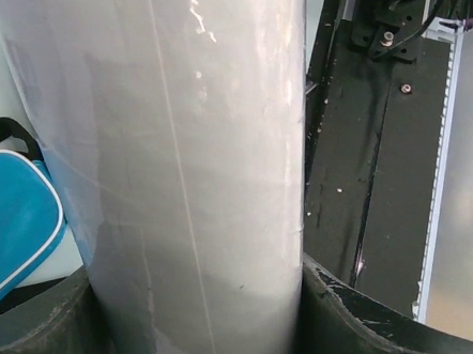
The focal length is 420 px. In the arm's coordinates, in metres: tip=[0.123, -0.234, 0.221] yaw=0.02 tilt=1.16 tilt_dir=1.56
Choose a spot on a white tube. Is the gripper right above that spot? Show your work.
White tube: at (157, 62)
Where the gripper would land: (207, 260)
Gap right in the picture ≈ -0.014 m
Gap up in the picture ≈ 0.019 m
Picture right, in the arm's axes = (cos(yaw), sin(yaw)) = (cos(0.02), sin(0.02)) = (1.000, 0.020)
Picture up, in the arm's axes = (-sin(yaw), cos(yaw)) = (-0.020, 1.000)
Move = gap right * picture right + gap up * picture up = -0.014 * (1.000, 0.020) + 0.019 * (-0.020, 1.000) = (-0.014, 0.019) m
Goal = tip + move = (0.123, -0.234) + (-0.014, 0.019) = (0.109, -0.215) m
Length of the move = sqrt((-0.014)^2 + 0.019^2) = 0.024 m
Lined up (within 0.02 m)? 0.024 >= 0.02, so no
